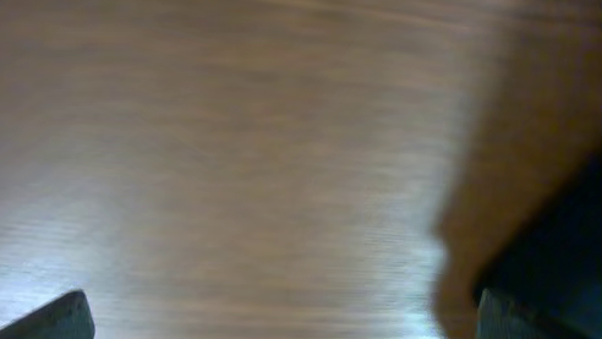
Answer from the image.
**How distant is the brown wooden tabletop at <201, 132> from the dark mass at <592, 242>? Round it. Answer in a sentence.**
My estimate is 19 centimetres.

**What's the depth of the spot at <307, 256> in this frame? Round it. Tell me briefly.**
Looks like 19 centimetres.

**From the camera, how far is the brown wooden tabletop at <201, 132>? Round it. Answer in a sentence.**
I'd say 16 centimetres.

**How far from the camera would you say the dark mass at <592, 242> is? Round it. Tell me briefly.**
Depth: 19 centimetres.

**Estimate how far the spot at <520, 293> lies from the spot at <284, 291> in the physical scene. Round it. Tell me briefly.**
Best guess: 12 centimetres.

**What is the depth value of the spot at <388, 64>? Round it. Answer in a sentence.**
I'd estimate 16 centimetres.

